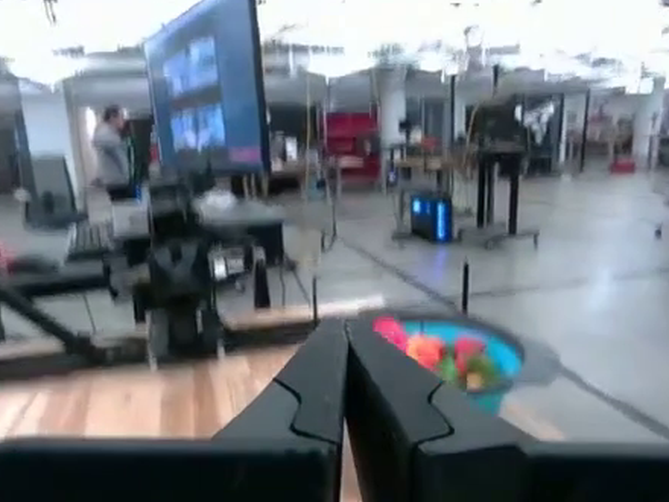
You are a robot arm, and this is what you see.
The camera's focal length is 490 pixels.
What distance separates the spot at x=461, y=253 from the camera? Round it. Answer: Approx. 186in.
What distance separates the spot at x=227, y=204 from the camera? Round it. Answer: Approx. 58in.
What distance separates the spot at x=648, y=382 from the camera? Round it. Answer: Approx. 95in.
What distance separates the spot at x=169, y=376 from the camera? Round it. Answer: Approx. 29in.
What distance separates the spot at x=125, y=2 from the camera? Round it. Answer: Approx. 166in.
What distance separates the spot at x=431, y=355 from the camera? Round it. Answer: Approx. 22in.
